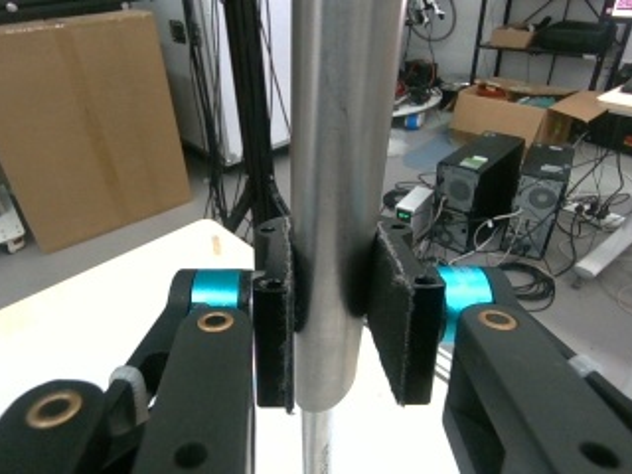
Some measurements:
Q: For this photo, is the shiny handle at [338, 198] or point [54, 210] closer to the camera?
A) the shiny handle at [338, 198]
B) point [54, 210]
A: A)
Q: I need to know: is point [196, 313] nearer the camera than point [557, 186] is?
A) Yes
B) No
A: A)
Q: how far away is point [131, 188] from the camera in this shot
A) 6.3 ft
B) 17.5 ft
C) 3.7 ft
D) 10.5 ft
A: A)
